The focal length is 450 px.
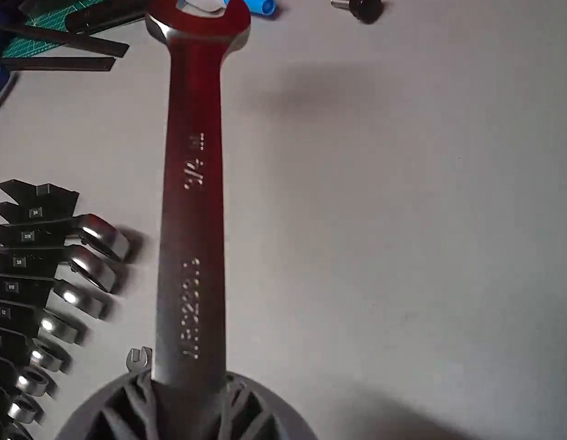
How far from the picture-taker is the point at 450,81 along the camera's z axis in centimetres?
18.8

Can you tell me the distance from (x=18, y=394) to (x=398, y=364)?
0.749 ft

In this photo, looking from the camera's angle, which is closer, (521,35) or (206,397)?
(206,397)

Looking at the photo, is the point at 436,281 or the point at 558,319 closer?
the point at 558,319

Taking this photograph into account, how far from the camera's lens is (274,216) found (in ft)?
0.677

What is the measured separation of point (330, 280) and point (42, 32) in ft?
1.439

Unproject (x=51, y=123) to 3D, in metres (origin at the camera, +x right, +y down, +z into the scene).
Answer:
(-0.210, -0.093, 0.380)

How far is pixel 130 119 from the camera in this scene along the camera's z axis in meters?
0.305

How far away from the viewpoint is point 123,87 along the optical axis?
330mm

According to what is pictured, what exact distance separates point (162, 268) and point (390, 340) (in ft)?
0.296

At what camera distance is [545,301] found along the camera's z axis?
0.461 feet

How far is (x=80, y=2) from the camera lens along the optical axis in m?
0.456

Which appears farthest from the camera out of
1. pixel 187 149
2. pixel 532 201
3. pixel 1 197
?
pixel 1 197

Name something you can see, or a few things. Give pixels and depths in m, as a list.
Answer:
- long wrench (192, 214): 0.116 m

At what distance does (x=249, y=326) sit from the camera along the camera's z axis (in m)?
0.189

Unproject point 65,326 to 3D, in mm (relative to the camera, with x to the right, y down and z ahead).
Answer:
(-122, 60, 232)

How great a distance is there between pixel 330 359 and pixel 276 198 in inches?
3.07

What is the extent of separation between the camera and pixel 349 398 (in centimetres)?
15.8
